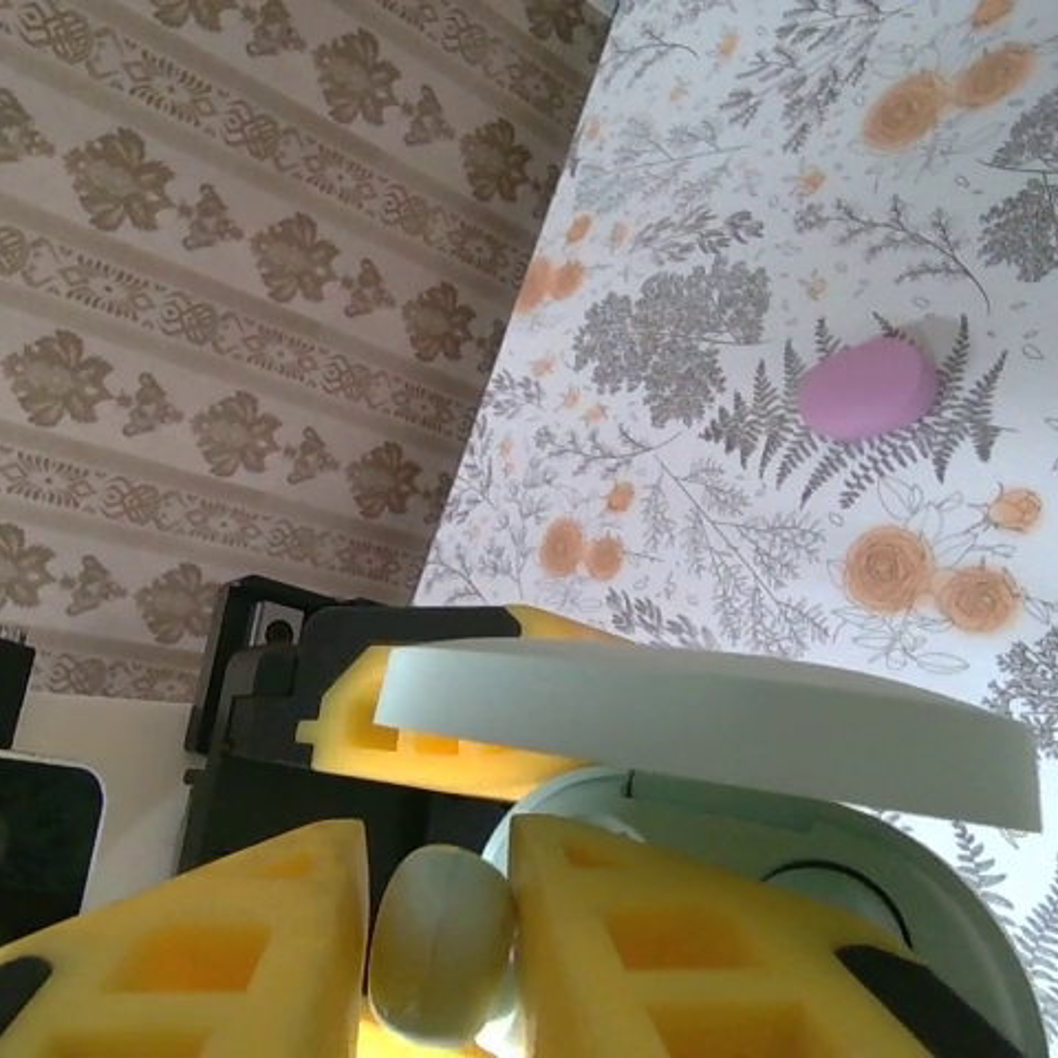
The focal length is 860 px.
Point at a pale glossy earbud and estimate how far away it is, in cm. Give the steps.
Pixel: (444, 946)
Endpoints: (373, 933), (510, 954)
Size in pixels = √((510 - 373)² + (954 - 933)²) = 139 px
True size ≈ 1.4 cm
Depth = focal length · true size / size in pixels = 860 · 1.4 / 139 = 8.7 cm
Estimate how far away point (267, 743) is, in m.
0.137
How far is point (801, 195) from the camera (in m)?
0.478
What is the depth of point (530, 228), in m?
0.754
